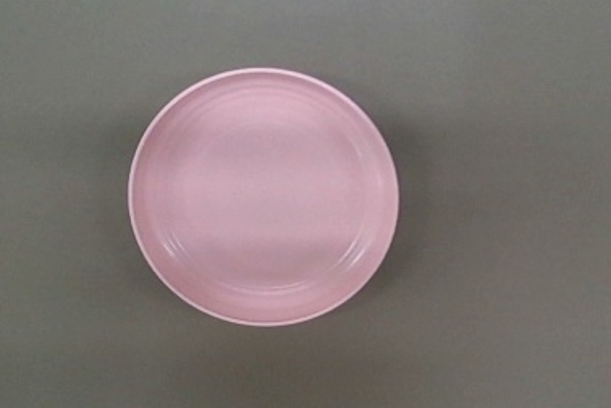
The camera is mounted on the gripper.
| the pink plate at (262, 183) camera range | 48.3 centimeters. |
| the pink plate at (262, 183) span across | 19.7 centimeters. |
